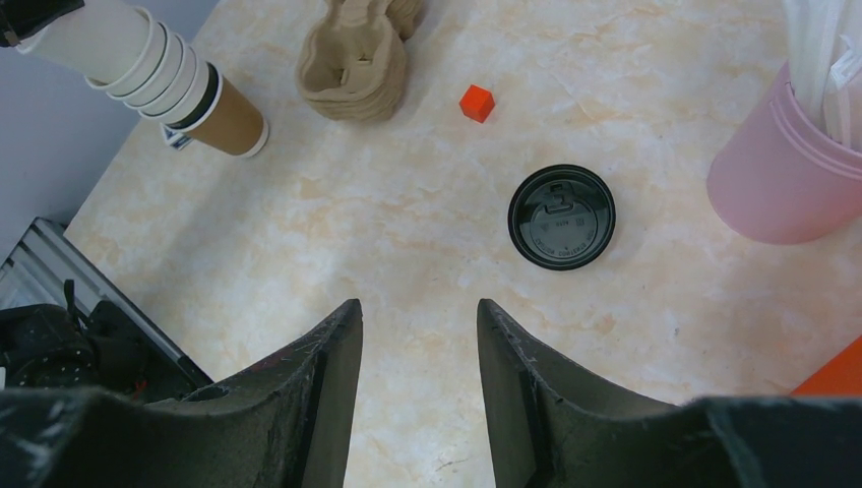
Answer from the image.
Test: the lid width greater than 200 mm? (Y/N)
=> N
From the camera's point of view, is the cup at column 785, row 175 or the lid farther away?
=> the lid
